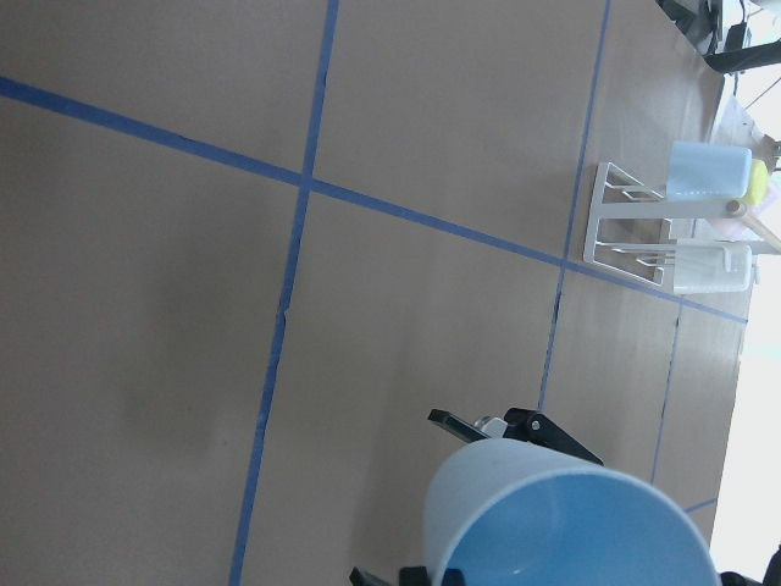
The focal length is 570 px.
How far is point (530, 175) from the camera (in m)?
0.640
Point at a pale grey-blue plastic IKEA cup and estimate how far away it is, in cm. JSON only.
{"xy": [541, 524], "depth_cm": 24.5}
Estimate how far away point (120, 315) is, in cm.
35.8
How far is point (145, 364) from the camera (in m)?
0.372
